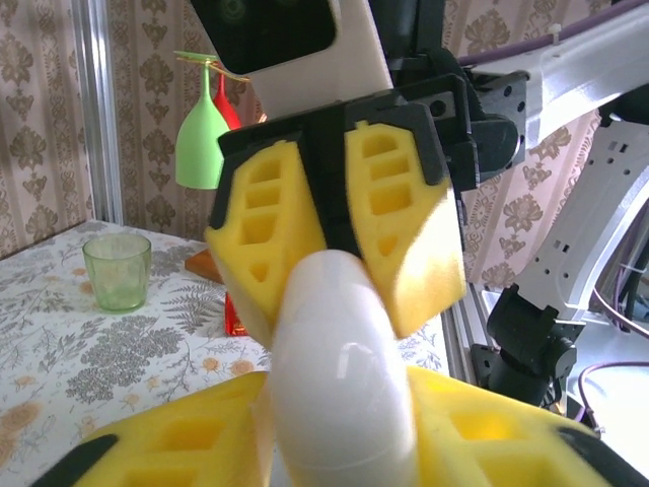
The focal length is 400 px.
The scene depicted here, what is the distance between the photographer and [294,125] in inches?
5.64

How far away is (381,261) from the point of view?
8.6 cm

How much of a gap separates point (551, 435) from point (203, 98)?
1.777 feet

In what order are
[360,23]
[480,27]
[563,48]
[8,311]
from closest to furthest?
[360,23]
[563,48]
[8,311]
[480,27]

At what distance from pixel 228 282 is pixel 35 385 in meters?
0.45

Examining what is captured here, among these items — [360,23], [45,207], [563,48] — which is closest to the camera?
[360,23]

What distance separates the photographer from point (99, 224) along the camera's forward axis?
0.79 metres

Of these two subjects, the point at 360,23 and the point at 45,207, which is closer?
the point at 360,23

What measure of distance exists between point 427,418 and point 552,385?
449 mm

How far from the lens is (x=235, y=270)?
0.10 metres

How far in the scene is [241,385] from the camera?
3.09 inches

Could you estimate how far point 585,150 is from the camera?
0.65 meters

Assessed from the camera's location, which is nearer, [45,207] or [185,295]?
[185,295]

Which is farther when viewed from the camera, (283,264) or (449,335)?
(449,335)

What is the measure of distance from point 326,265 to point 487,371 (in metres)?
0.52

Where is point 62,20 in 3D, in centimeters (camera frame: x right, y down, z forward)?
(-45.0, -37.8, 66.3)

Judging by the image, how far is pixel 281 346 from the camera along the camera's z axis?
0.213 feet

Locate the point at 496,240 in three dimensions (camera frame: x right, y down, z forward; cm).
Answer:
(31.3, -0.6, 73.2)

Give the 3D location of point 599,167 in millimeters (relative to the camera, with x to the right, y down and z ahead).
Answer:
(261, -73, 375)

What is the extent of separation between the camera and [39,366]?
44.0cm

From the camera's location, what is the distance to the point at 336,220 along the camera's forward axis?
0.526ft

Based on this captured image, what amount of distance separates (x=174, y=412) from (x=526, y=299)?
1.384 feet

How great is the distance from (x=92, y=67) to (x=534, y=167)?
80.7 centimetres
